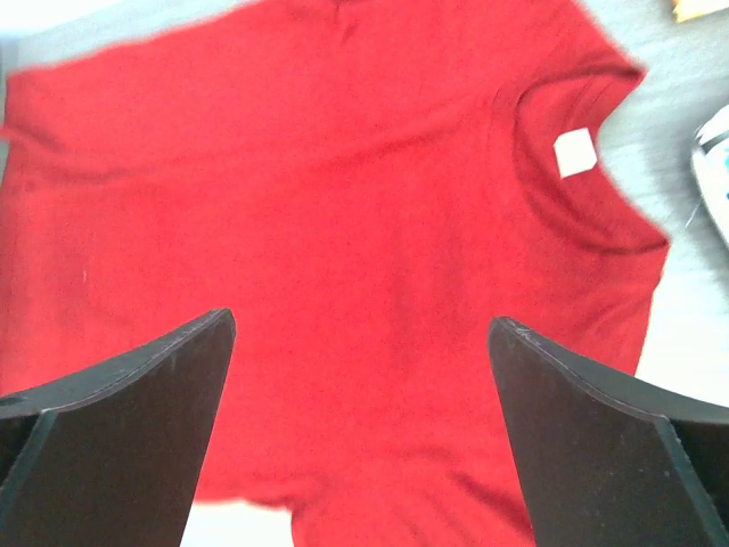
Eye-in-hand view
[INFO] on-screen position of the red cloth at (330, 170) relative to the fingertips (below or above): above
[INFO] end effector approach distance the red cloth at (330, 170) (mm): 224
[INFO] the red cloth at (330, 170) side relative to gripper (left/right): left
